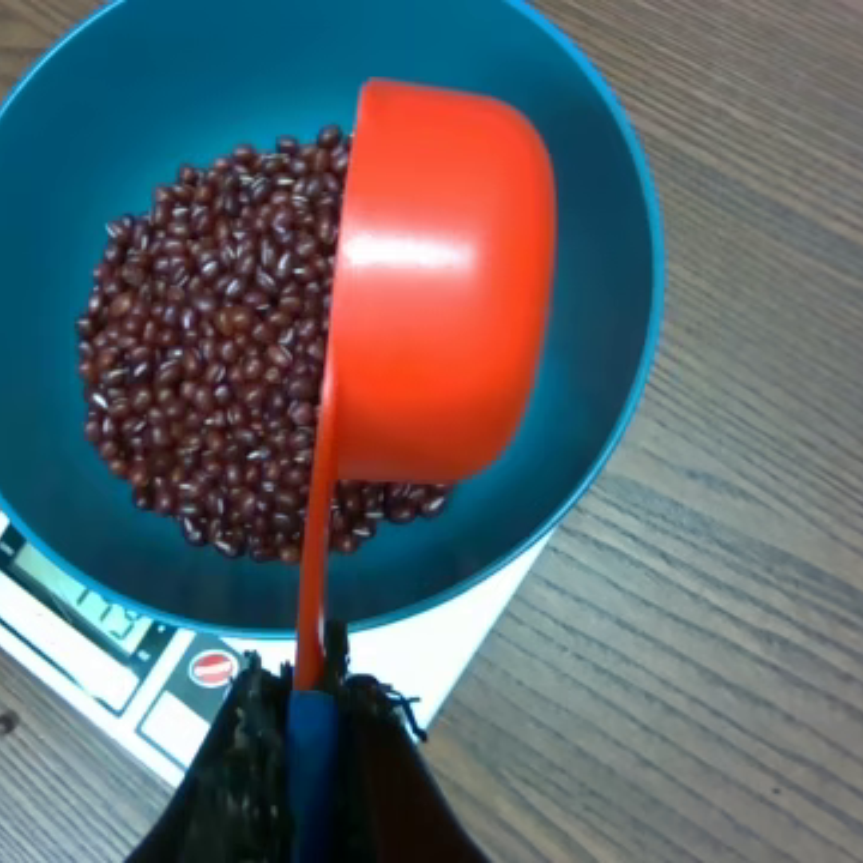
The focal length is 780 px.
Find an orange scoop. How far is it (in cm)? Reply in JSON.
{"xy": [447, 240], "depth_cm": 9.9}
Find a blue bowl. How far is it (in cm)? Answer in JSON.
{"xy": [180, 80], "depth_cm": 21.5}
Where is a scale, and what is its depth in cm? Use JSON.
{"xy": [142, 672], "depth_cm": 24.4}
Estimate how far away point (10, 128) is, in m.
0.193
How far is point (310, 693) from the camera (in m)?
0.083
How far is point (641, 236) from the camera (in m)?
0.169
